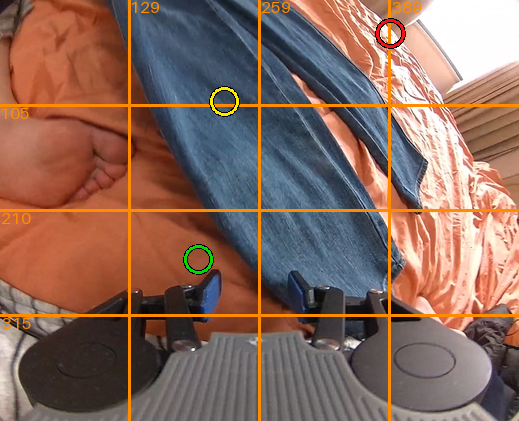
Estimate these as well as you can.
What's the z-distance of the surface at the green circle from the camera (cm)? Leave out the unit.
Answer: 17.9
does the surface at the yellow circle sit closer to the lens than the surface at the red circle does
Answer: Yes.
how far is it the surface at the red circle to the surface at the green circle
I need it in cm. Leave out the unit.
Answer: 118.9
